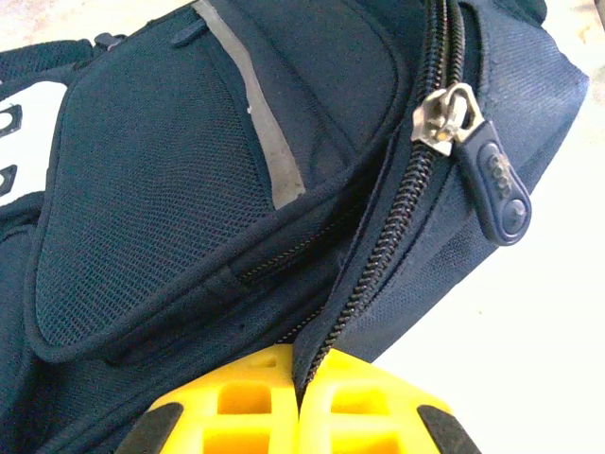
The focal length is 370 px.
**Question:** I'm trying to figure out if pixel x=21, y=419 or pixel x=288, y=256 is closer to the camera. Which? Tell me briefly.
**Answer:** Depth-wise, of pixel x=21, y=419 and pixel x=288, y=256, the nearer is pixel x=288, y=256.

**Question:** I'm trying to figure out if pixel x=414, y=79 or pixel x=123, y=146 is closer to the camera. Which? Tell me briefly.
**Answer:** Depth-wise, of pixel x=414, y=79 and pixel x=123, y=146, the nearer is pixel x=414, y=79.

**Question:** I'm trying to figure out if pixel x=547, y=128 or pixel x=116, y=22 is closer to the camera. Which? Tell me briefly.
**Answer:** Depth-wise, of pixel x=547, y=128 and pixel x=116, y=22, the nearer is pixel x=547, y=128.

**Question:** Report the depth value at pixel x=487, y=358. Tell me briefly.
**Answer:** Pixel x=487, y=358 lies at roughly 0.188 metres from the camera.

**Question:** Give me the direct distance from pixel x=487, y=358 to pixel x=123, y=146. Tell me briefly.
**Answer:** The direct distance between pixel x=487, y=358 and pixel x=123, y=146 works out to 0.203 metres.

